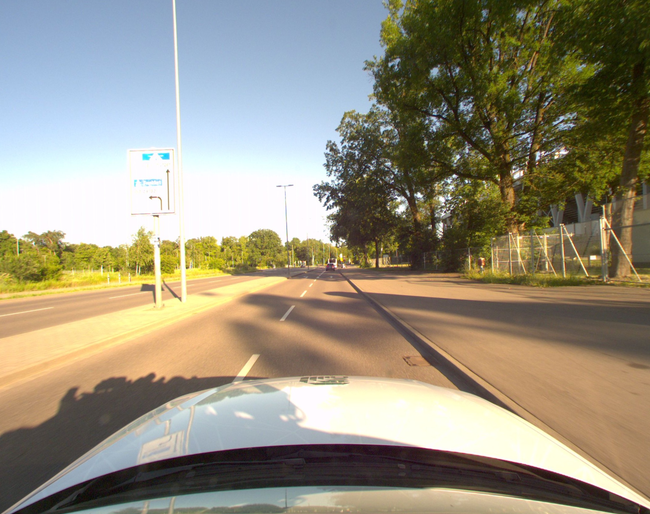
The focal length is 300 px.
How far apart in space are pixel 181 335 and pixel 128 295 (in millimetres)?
11545

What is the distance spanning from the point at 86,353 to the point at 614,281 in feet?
54.0

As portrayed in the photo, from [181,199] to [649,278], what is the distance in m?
18.9

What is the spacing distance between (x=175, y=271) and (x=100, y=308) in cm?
3906

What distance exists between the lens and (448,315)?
7.55m

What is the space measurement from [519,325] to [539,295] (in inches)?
194

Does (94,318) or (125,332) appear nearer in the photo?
(125,332)

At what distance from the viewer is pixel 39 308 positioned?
10962 millimetres

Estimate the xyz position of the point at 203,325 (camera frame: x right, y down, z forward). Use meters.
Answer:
(-3.18, 1.75, 7.62)

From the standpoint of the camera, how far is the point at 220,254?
2587 inches

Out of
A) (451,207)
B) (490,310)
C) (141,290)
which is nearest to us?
(490,310)

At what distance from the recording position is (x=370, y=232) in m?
50.4

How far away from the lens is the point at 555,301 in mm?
8400

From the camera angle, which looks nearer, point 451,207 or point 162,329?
point 162,329

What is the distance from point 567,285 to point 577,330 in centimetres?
800

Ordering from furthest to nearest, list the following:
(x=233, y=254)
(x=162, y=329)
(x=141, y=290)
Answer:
(x=233, y=254) → (x=141, y=290) → (x=162, y=329)

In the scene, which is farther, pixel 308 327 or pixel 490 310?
pixel 490 310

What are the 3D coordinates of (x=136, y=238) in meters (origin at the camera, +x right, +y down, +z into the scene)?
(-22.28, -2.10, 34.72)

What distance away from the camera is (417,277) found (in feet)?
72.4

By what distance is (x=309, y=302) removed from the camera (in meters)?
11.8

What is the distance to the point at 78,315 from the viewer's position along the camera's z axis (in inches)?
368

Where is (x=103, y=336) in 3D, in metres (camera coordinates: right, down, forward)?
(-4.49, 1.58, 5.89)

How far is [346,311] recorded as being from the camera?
9.65m
